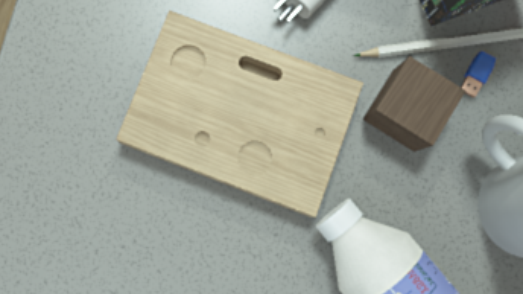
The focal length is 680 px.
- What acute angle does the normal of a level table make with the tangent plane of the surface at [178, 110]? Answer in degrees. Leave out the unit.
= 90
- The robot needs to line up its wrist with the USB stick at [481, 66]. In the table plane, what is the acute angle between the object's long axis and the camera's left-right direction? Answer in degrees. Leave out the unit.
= 61
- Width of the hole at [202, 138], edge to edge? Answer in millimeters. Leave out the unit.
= 11
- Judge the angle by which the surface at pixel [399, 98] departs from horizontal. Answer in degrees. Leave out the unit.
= 0
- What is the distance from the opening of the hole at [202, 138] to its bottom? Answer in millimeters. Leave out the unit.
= 4
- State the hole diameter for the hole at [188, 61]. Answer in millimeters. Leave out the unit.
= 25
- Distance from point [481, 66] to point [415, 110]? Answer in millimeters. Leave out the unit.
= 79
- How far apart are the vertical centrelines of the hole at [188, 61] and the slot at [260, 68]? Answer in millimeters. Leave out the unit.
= 52
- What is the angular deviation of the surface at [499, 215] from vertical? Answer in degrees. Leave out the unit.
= 0
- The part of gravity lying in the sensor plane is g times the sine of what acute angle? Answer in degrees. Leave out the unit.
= 7
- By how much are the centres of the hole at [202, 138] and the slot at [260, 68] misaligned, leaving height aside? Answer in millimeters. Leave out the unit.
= 65
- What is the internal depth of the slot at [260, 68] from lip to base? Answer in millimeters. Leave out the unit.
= 15
